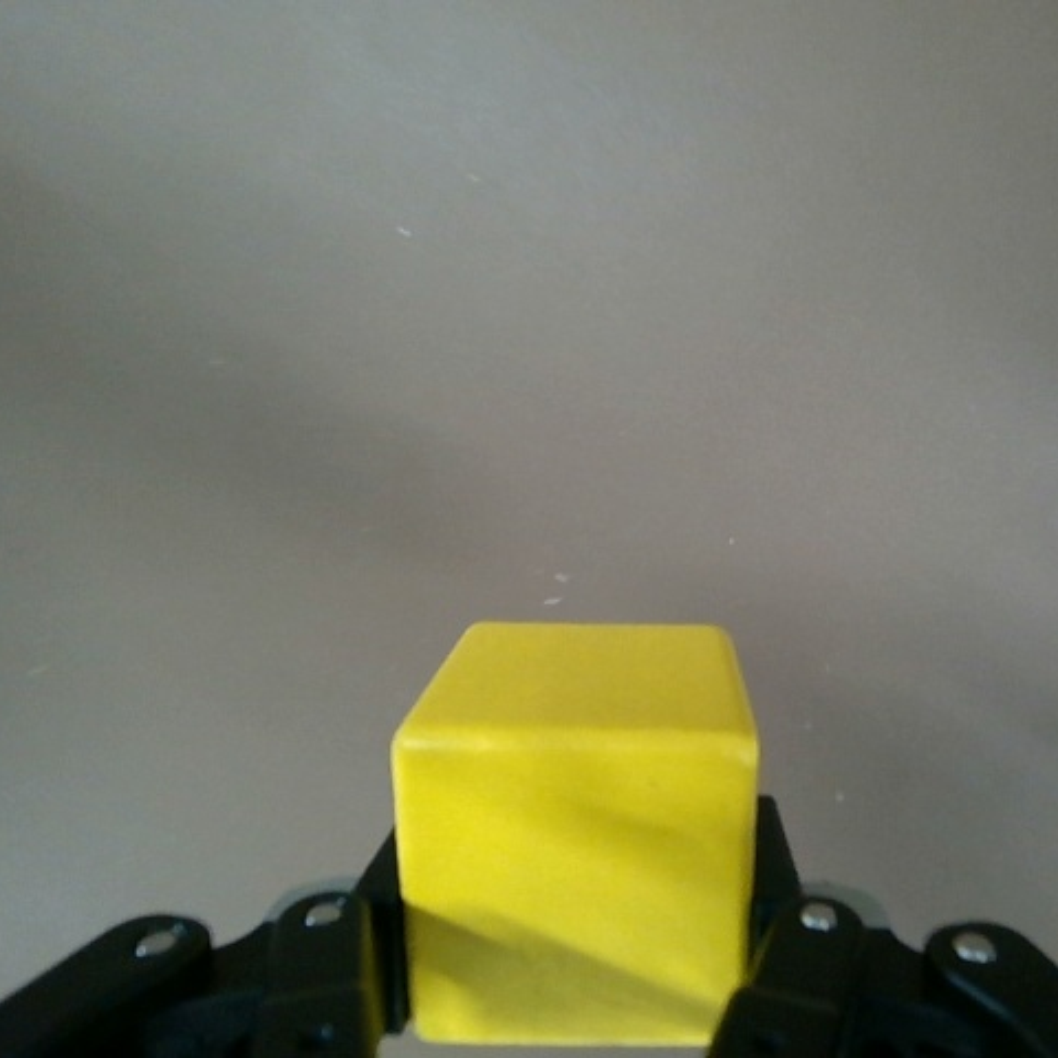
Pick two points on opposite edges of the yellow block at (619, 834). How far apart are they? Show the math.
Real span ≈ 4.9 cm
Opposite edges: (397, 834), (752, 834)
Span in the image = 752 - 397 = 355 px
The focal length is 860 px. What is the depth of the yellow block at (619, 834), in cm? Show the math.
Distance = focal length * real span / span in the image = 860 * 4.9 / 355 = 11.9 cm
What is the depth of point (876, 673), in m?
0.356
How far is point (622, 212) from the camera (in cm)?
32.8
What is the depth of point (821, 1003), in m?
0.093
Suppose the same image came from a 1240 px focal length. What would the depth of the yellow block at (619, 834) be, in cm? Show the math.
Distance = focal length * real span / span in the image = 1240 * 4.9 / 355 = 17.1 cm
